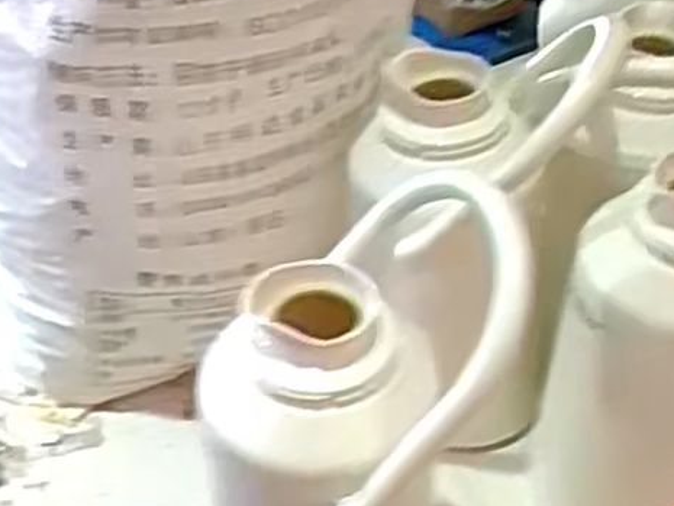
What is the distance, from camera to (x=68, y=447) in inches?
39.78

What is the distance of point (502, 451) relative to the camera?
997 mm

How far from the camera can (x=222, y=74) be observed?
30.87 inches

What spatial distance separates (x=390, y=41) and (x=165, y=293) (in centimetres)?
28.9

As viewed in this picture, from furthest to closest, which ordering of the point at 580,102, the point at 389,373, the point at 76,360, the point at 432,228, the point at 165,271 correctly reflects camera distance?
the point at 76,360 > the point at 165,271 > the point at 432,228 > the point at 580,102 > the point at 389,373

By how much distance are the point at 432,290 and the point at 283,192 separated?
0.158m

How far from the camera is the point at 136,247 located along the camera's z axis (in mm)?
892

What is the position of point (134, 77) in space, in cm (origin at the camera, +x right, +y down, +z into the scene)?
(-14.7, -12.7, 77.2)

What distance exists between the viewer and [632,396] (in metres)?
0.772

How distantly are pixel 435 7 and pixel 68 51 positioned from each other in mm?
904

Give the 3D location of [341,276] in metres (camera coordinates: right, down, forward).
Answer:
(0.003, 0.015, 0.672)

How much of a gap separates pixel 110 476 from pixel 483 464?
35.1 cm

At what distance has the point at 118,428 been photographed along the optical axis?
102.5cm

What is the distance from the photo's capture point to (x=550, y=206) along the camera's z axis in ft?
2.924

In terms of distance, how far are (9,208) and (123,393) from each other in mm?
230

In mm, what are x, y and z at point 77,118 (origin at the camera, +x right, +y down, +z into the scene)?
(-195, -101, 796)

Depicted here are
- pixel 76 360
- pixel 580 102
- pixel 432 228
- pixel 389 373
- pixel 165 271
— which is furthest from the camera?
pixel 76 360

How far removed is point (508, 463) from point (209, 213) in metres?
0.367

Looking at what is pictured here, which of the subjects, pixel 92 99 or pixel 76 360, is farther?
pixel 76 360

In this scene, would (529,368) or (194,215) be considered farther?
(529,368)

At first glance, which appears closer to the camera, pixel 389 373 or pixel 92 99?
pixel 389 373

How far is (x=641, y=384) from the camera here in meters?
0.767

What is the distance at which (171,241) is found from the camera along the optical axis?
35.09 inches
